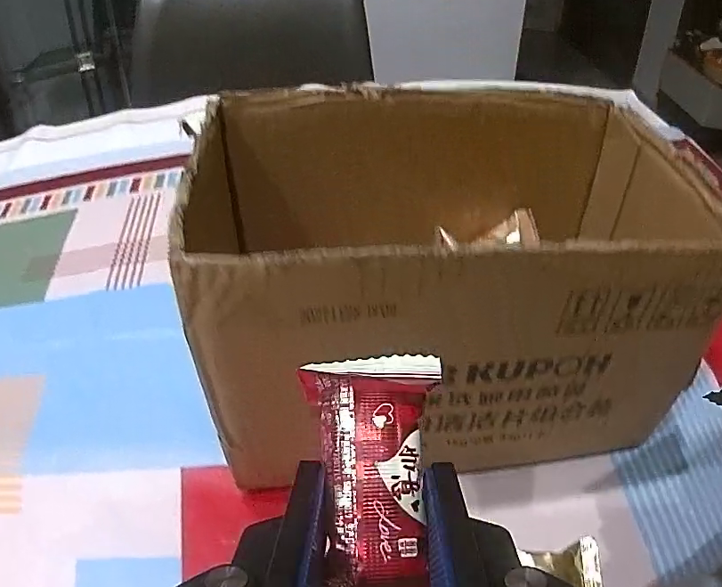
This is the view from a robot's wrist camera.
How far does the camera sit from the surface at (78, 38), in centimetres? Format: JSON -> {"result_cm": 125.2}
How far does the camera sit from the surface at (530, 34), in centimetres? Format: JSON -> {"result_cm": 313.3}
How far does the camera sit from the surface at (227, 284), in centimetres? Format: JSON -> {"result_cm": 17.0}
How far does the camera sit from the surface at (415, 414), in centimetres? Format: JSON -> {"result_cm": 11.5}
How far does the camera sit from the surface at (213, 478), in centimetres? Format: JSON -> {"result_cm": 27.5}
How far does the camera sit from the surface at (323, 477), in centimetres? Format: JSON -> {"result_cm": 11.0}
